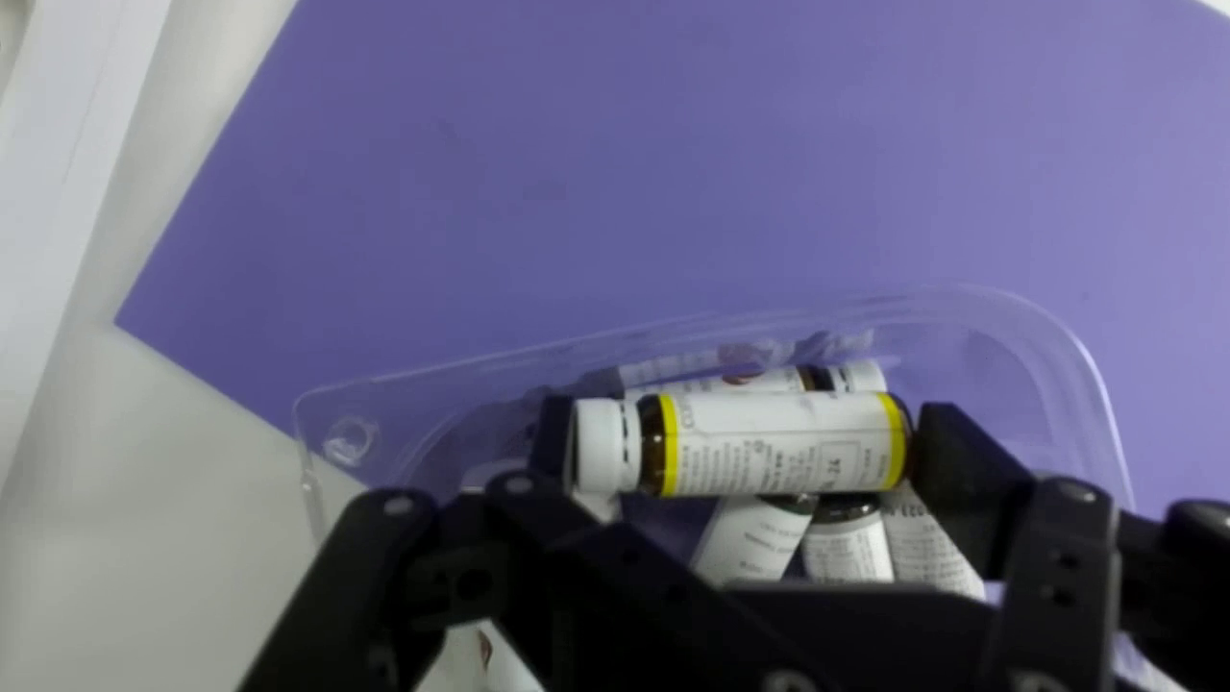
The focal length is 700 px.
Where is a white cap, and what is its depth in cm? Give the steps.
Location: (608, 421)
Endpoints: (607, 399), (607, 493)
Size in the image = 493 - 399 = 94 px
Real size ≈ 2.2 cm
Depth = focal length · real size / size in the image = 700 · 2.2 / 94 = 16.4 cm
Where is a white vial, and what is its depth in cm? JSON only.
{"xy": [843, 549], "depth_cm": 18.4}
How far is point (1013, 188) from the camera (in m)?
0.221
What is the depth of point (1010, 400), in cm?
21.6
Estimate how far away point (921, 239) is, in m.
0.222
